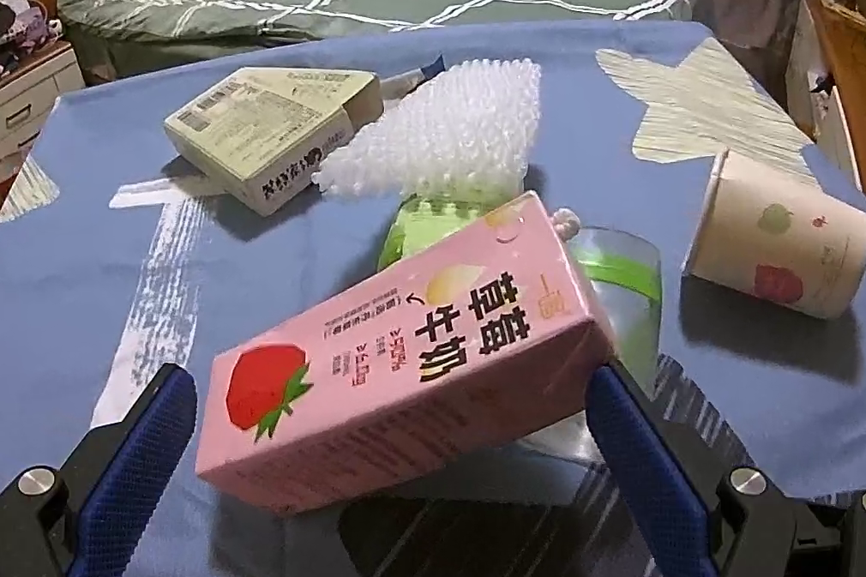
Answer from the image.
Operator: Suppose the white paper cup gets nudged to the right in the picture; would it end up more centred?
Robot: no
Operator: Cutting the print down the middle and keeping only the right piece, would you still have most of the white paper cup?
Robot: yes
